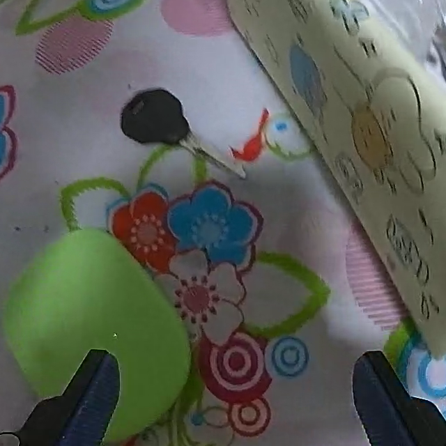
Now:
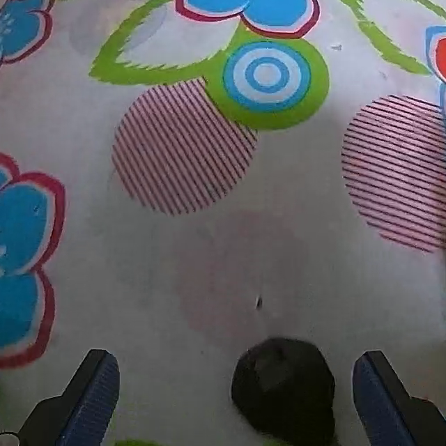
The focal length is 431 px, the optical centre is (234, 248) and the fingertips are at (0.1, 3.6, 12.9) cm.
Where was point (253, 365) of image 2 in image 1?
[132, 112]
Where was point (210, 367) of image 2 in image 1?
[109, 126]
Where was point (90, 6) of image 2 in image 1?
[6, 7]
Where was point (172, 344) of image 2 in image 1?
[87, 126]
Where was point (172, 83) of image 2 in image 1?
[62, 19]
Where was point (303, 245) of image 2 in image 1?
[148, 54]
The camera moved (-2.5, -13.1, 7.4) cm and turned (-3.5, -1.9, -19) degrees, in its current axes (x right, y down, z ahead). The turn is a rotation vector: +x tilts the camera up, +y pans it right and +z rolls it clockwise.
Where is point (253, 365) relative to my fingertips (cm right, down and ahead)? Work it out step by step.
Same point in image 1: (132, 112)
Lens distortion: large, but it has little effect on this depth
With the camera's turn undone = (132, 112) rotated by (3.5, 1.9, 19) degrees = (199, 60)
Shift in y = 60 − 365 = -305 px
Pixels from centre = 60 − 248 = -188 px
Depth = (focal length × move down − pixels from centre × move ahead) ÷ shift = (431 × (-13.1) − (-188) × 7.4) ÷ (-305) = (-5646.1 − (-1391.2)) ÷ (-305) = -4254.9 ÷ (-305) = 14.0 cm
Right of the camera = (x − centre x) × depth ÷ focal length = (253 − 234) × 14.0 ÷ 431 = 0.6 cm
Down from the camera = (y − centre y) × depth ÷ focal length = (365 − 248) × 14.0 ÷ 431 = 3.8 cm
Offset = (right, down, depth) − fingertips = (0.6, 3.8, 14.0) − (0.1, 3.6, 12.9) = (0.5, 0.2, 1.1) cm
Would the fingertips close on that exact spot? maybe
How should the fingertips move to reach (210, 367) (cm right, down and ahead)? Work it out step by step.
Same point in image 1: (109, 126)
Lens distortion: large, but it has little effect on this depth
With the camera's turn undone = (109, 126) rotated by (3.5, 1.9, 19) degrees = (173, 66)
Shift in y = 66 − 367 = -301 px
Pixels from centre = 66 − 248 = -182 px
Depth = (focal length × move down − pixels from centre × move ahead) ÷ shift = (431 × (-13.1) − (-182) × 7.4) ÷ (-301) = (-5646.1 − (-1346.8)) ÷ (-301) = -4299.3 ÷ (-301) = 14.3 cm
Right of the camera ≈ -0.8 cm
Down from the camera ≈ 4.1 cm
Offset = (right, down, depth) − fingertips = (-0.8, 4.1, 14.3) − (0.1, 3.6, 12.9) = (-0.9, 0.5, 1.4) cm
Would the fingertips close on that exact spot? maybe
